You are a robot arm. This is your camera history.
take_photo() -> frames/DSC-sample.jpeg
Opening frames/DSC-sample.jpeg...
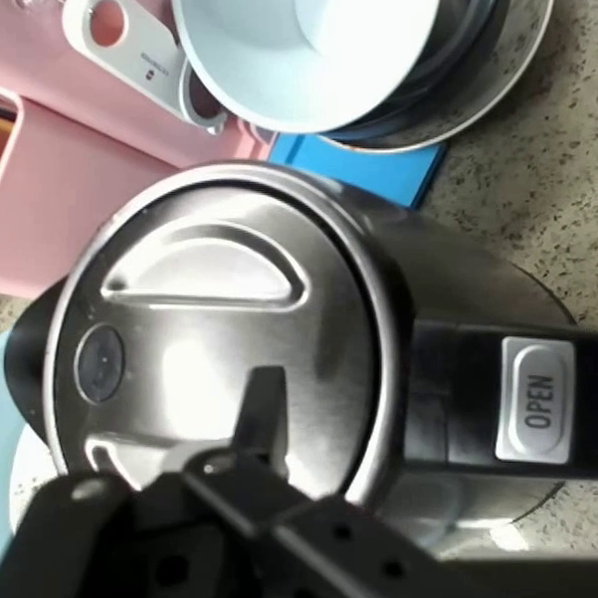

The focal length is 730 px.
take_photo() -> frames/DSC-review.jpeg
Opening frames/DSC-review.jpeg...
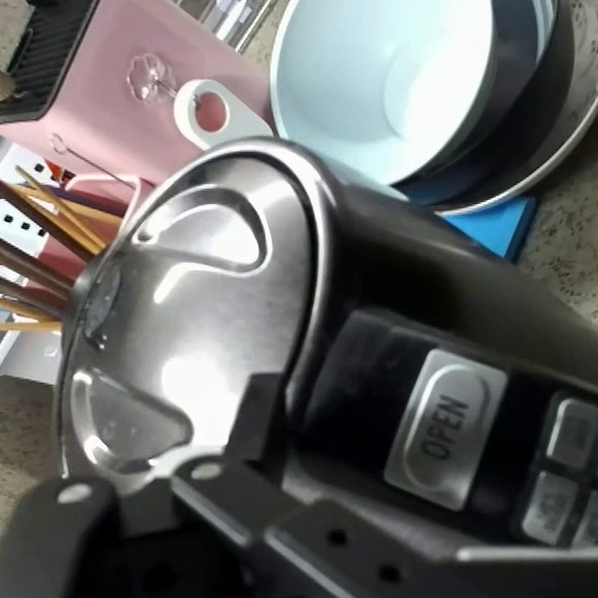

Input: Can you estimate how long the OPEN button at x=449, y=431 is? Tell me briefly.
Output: 3.0 centimetres.
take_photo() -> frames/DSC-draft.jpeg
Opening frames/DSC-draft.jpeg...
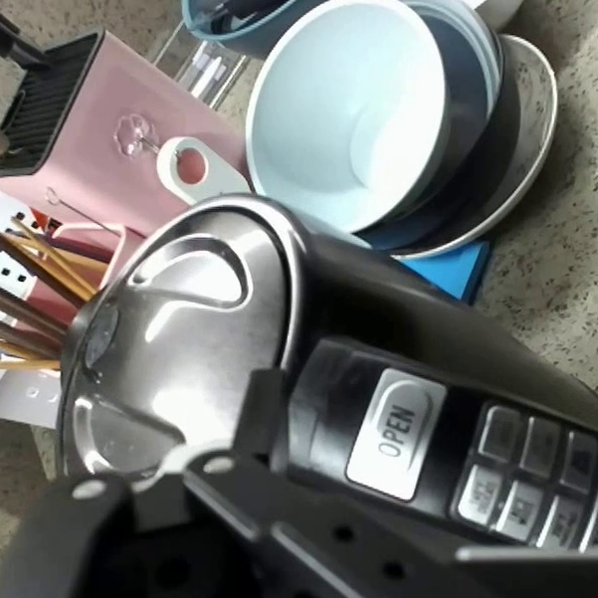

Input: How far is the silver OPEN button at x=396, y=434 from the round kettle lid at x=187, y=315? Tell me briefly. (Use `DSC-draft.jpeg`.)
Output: About 8.0 centimetres apart.
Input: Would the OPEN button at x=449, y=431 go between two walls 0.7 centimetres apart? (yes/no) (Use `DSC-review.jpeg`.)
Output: no
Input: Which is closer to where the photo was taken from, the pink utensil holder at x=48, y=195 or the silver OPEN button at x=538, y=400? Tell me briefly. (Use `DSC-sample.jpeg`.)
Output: The nearer one is the silver OPEN button.
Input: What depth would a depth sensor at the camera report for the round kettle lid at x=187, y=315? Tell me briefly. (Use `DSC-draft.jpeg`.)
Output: Its depth is about 22.0 centimetres.
